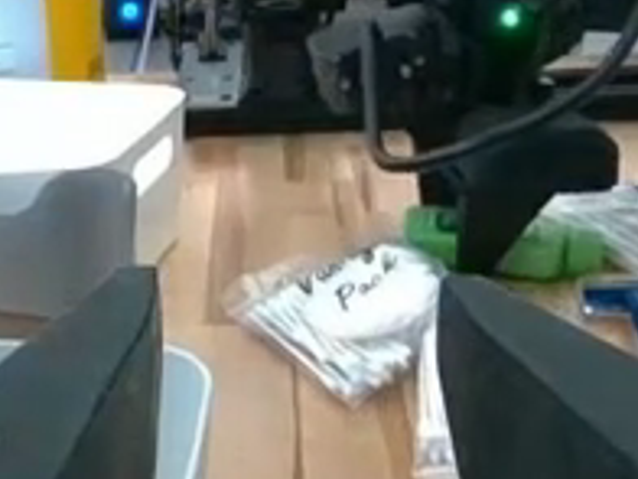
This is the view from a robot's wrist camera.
The z-distance from the camera to point [235, 128] is 73 centimeters.
Looking through the camera, point [327, 405] is about 37 centimeters away.
Between point [545, 50] and point [317, 249], the one that comes first in depth is point [545, 50].
The straight-line distance between point [476, 236] and point [235, 128] is 30 centimeters.
As the crow flies, point [317, 249] to point [597, 118] is 29 centimeters.
The distance from point [545, 50] to point [327, 405] is 17 centimeters.
In camera coordinates, point [476, 236] has a depth of 47 centimeters.
